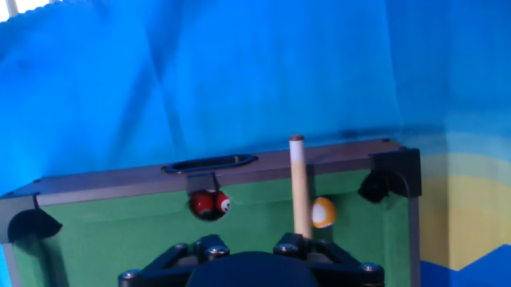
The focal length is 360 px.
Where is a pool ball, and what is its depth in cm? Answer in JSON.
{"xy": [323, 207], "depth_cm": 29.7}
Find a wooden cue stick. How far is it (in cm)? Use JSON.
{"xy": [297, 150], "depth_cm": 26.8}
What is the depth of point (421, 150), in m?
0.365
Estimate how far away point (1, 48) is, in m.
0.342
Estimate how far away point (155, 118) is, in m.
0.355
